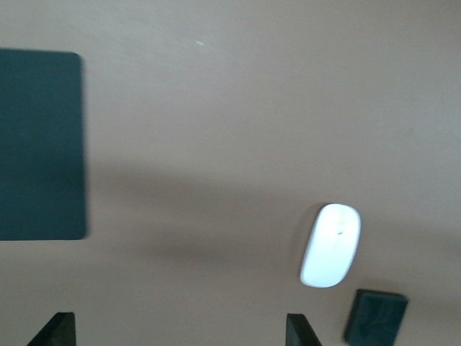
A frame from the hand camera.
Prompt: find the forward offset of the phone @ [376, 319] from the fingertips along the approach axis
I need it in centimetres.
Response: 31.4 centimetres

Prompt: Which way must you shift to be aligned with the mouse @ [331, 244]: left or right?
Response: right

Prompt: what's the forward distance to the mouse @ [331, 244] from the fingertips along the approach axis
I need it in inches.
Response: 10.8 inches

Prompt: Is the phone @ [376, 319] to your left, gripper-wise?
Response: no

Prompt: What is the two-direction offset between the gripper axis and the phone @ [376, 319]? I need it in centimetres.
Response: right by 24.8 centimetres, down by 15.0 centimetres

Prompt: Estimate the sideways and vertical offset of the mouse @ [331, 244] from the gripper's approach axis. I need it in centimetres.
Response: right by 16.7 centimetres, down by 3.4 centimetres

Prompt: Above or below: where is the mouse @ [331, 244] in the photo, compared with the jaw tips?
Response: above

